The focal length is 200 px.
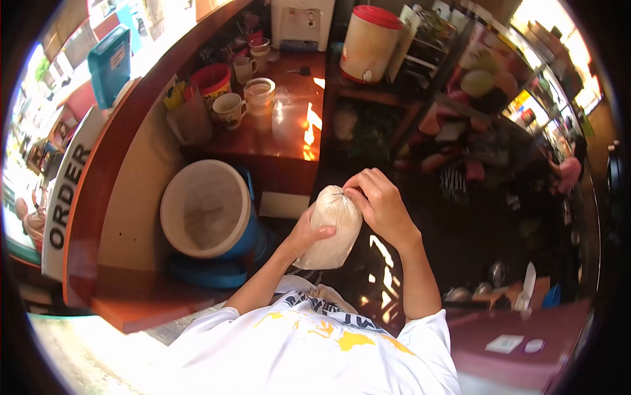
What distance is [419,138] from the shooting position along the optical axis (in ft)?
4.098

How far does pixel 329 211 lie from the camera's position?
31.3 cm

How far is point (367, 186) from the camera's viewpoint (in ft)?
0.938

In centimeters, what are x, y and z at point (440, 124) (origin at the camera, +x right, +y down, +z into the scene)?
(82.1, -43.9, 106.9)

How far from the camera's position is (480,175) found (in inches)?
58.66

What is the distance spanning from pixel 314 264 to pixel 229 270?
0.600 metres

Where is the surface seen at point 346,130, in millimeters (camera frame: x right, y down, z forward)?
(232, -440, 1392)

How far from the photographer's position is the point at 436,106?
3.116ft

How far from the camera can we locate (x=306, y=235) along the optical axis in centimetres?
33.3

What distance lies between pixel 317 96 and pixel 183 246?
0.751 meters

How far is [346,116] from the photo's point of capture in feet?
4.319

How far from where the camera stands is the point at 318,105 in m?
0.766

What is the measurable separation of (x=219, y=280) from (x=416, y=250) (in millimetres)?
753

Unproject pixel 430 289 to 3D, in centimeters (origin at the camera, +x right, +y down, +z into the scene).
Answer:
(20.3, 17.0, 28.0)

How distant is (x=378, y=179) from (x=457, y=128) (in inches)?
49.73

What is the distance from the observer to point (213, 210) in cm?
65.1

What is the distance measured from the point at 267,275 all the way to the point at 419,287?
276 millimetres
